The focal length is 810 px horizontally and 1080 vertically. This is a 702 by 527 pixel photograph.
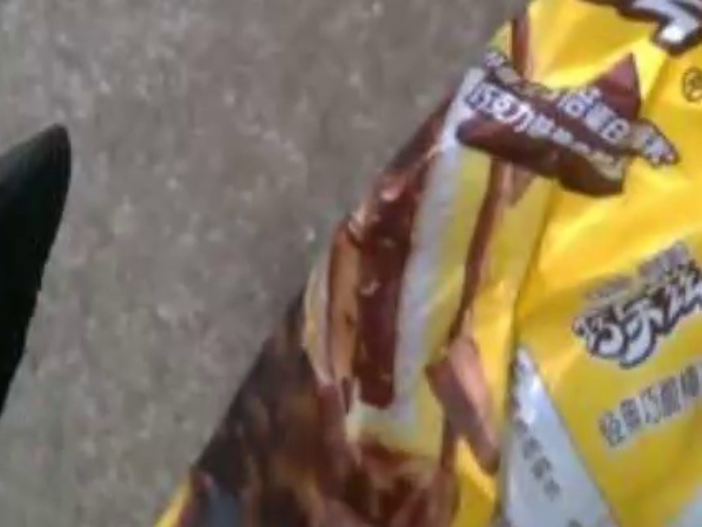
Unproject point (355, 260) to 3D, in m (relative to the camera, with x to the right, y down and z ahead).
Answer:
(0.001, -0.001, 0.156)

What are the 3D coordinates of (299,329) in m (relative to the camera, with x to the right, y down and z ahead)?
(-0.010, 0.009, 0.158)

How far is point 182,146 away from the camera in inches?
6.77

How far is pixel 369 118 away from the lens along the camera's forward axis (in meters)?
0.168

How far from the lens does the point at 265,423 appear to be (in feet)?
0.510

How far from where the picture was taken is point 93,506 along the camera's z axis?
167 mm

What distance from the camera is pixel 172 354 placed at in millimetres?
168

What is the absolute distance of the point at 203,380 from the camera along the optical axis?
0.548 ft

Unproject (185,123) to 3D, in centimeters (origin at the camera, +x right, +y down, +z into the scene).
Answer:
(-3.6, -2.3, 17.2)

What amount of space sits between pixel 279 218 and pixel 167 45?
3.9 cm

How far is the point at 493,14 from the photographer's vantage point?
16.7 centimetres

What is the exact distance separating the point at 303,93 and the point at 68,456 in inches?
2.92

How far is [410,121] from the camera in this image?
0.548ft

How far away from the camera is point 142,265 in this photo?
6.72 inches
